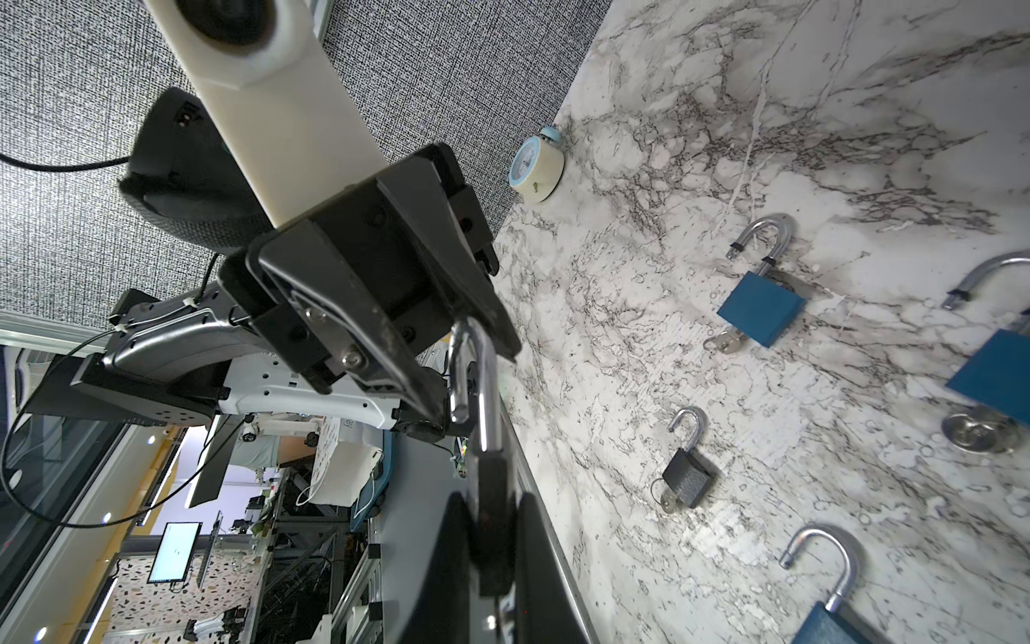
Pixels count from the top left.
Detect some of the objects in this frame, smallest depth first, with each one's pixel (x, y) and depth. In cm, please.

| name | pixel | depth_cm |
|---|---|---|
| blue padlock | [759, 309] | 26.5 |
| small gray padlock | [687, 480] | 27.7 |
| round alarm clock | [536, 168] | 54.4 |

